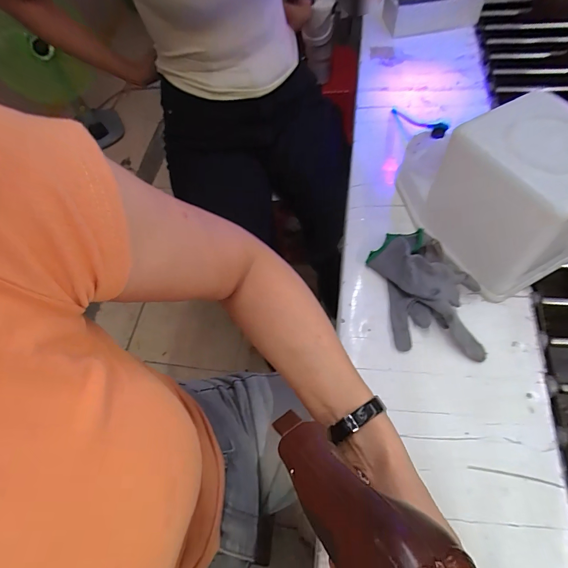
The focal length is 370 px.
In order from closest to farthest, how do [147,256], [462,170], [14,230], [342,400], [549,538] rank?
[14,230] < [147,256] < [342,400] < [549,538] < [462,170]

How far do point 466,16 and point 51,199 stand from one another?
0.998 m

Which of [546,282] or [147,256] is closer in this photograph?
[147,256]

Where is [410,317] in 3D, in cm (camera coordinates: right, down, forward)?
(15.7, 4.2, 45.6)

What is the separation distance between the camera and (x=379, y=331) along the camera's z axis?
0.454 m

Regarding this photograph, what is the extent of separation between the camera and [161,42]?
24.55 inches

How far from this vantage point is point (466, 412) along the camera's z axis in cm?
40.4

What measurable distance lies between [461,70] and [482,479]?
74.3 cm

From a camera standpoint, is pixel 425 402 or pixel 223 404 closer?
pixel 425 402

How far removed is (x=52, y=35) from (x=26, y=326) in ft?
2.564

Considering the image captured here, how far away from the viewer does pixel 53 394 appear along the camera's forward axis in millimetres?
163

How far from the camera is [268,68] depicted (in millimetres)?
695

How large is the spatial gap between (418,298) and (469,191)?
15.0 centimetres

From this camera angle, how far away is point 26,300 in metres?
0.146

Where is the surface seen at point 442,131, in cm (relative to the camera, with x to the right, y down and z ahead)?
(23.1, -22.2, 53.4)

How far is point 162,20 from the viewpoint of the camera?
569mm

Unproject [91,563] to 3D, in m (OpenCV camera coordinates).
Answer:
(-0.089, 0.130, 0.170)

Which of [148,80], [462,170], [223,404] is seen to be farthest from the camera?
[148,80]

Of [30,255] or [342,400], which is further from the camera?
[342,400]

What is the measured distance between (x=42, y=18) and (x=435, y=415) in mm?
895

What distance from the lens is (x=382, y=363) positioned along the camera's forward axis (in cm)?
43.5

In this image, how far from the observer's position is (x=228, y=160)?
0.806 m
